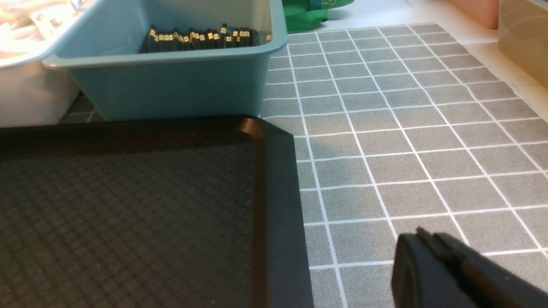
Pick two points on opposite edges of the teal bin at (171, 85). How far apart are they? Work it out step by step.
Physical size ≈ 20.3 cm
Edges: (43, 60), (268, 60)
Size in the image = 268 - 43 = 225 px
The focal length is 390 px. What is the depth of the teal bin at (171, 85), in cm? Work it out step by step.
Distance = focal length · physical size / size in the image = 390 · 20.3 / 225 = 35.2 cm
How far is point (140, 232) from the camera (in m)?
0.309
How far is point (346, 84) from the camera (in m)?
0.485
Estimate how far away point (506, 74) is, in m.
0.486
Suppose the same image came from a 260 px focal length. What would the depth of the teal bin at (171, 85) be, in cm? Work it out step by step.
Distance = focal length · physical size / size in the image = 260 · 20.3 / 225 = 23.5 cm
